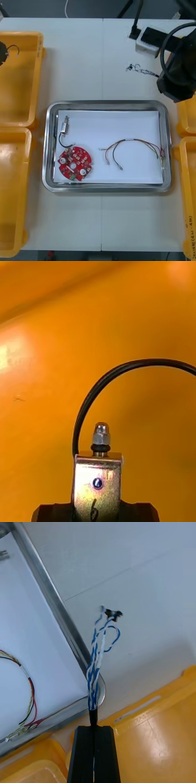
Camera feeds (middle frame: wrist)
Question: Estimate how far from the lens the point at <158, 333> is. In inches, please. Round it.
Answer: About 7 in.

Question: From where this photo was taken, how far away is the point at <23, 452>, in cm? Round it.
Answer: 18 cm.

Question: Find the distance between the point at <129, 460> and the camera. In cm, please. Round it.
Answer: Somewhere near 18 cm.

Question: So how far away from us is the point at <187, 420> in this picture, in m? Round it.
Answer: 0.18 m, roughly.

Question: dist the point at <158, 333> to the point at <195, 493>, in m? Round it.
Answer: roughly 0.08 m

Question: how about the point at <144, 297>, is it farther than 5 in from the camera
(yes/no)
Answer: Yes

